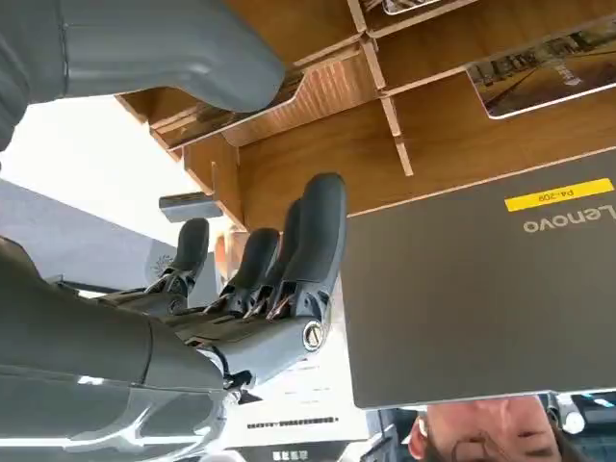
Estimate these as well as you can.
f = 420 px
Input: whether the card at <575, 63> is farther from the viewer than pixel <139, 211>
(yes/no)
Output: no
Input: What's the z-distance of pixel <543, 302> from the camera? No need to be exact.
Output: 30 cm or so.
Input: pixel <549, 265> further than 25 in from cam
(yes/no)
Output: no
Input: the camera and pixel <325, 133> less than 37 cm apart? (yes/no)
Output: yes
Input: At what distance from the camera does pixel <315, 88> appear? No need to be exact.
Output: I'd estimate 22 cm.
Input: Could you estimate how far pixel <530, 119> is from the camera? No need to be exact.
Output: The camera is 20 cm from pixel <530, 119>.
